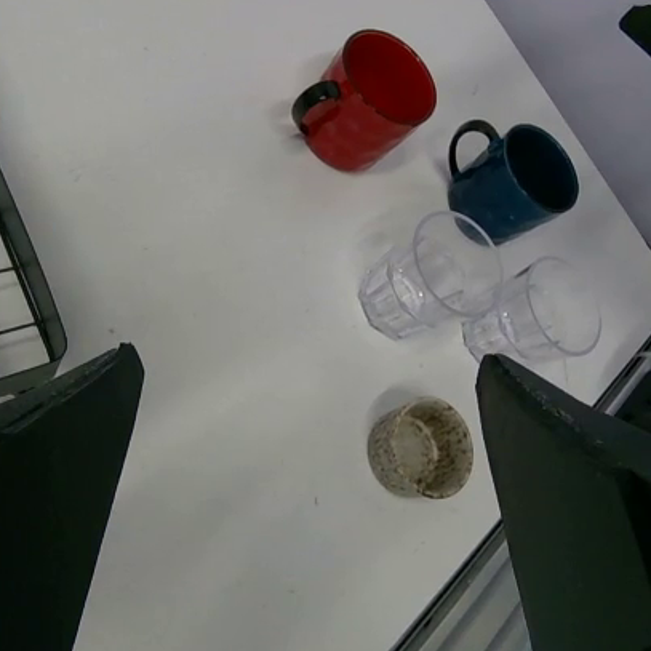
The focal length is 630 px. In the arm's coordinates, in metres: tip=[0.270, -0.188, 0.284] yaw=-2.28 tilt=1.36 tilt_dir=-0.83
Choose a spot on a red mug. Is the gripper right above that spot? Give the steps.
Red mug: at (375, 122)
Going straight down, the gripper lands at: (98, 494)
Gap right in the picture ≈ 0.144 m
Gap up in the picture ≈ 0.275 m
Picture right, in the arm's axes = (cos(yaw), sin(yaw)) = (cos(-2.28), sin(-2.28)) = (-0.651, -0.759)
Picture up, in the arm's axes = (-sin(yaw), cos(yaw)) = (0.759, -0.651)
Move = gap right × picture right + gap up × picture up = 0.144 × (-0.651, -0.759) + 0.275 × (0.759, -0.651) = (0.115, -0.288) m
Goal = tip + move = (0.270, -0.188) + (0.115, -0.288) = (0.385, -0.476) m
Distance to move = √(0.115² + (-0.288)²) = 0.310 m
Lined up (within 0.02 m)? 0.310 ≥ 0.02, so no
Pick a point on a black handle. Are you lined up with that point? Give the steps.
Black handle: at (474, 125)
Going straight down, the gripper lands at: (98, 494)
Gap right in the picture ≈ 0.251 m
Gap up in the picture ≈ 0.321 m
Picture right, in the arm's axes = (cos(yaw), sin(yaw)) = (cos(-2.28), sin(-2.28)) = (-0.651, -0.759)
Picture up, in the arm's axes = (-sin(yaw), cos(yaw)) = (0.759, -0.651)
Move = gap right × picture right + gap up × picture up = 0.251 × (-0.651, -0.759) + 0.321 × (0.759, -0.651) = (0.080, -0.399) m
Goal = tip + move = (0.270, -0.188) + (0.080, -0.399) = (0.350, -0.587) m
Distance to move = √(0.080² + (-0.399)²) = 0.407 m
Lined up (within 0.02 m)? 0.407 ≥ 0.02, so no
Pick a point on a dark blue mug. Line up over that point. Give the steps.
Dark blue mug: at (511, 186)
Going straight down, the gripper lands at: (98, 494)
Gap right in the picture ≈ 0.279 m
Gap up in the picture ≈ 0.263 m
Picture right, in the arm's axes = (cos(yaw), sin(yaw)) = (cos(-2.28), sin(-2.28)) = (-0.651, -0.759)
Picture up, in the arm's axes = (-sin(yaw), cos(yaw)) = (0.759, -0.651)
Move = gap right × picture right + gap up × picture up = 0.279 × (-0.651, -0.759) + 0.263 × (0.759, -0.651) = (0.018, -0.383) m
Goal = tip + move = (0.270, -0.188) + (0.018, -0.383) = (0.288, -0.571) m
Distance to move = √(0.018² + (-0.383)²) = 0.383 m
Lined up before moving (within 0.02 m)? 0.383 ≥ 0.02, so no
